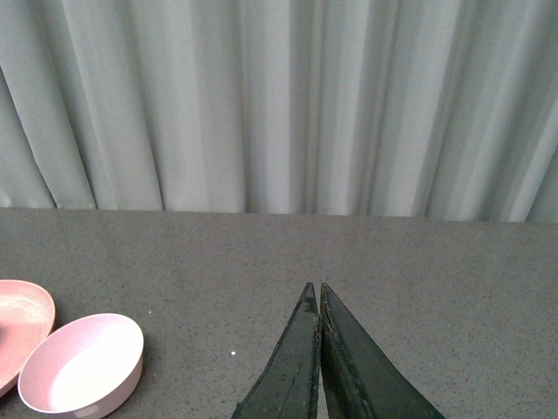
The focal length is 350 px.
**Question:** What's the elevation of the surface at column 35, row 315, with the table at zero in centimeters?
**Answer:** 0.0 cm

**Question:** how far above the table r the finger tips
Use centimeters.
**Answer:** 29.8 cm

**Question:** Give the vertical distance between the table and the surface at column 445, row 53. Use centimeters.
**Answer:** 31.2 cm

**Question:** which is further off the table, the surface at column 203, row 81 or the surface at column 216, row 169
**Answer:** The surface at column 203, row 81

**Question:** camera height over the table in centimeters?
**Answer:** 36.8 cm

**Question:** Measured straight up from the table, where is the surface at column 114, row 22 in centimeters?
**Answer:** 35.4 cm

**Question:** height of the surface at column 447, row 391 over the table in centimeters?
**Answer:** 0.0 cm

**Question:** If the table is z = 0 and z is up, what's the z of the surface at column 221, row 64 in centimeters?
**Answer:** 29.2 cm

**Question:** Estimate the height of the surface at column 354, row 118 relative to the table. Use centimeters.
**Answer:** 19.9 cm

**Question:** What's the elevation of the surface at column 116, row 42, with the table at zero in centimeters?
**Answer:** 32.6 cm

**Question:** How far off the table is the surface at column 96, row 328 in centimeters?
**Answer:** 3.4 cm

